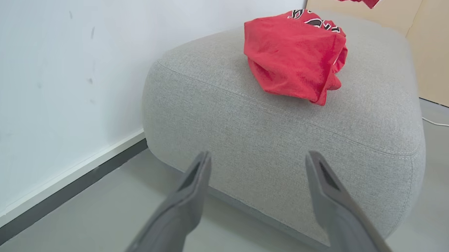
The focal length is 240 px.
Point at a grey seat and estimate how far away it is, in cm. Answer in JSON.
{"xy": [260, 131], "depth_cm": 38.8}
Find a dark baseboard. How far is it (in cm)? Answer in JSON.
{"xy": [41, 203], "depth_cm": 45.8}
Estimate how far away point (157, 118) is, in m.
0.462
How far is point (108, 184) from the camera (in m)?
0.574
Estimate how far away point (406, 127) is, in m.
0.376
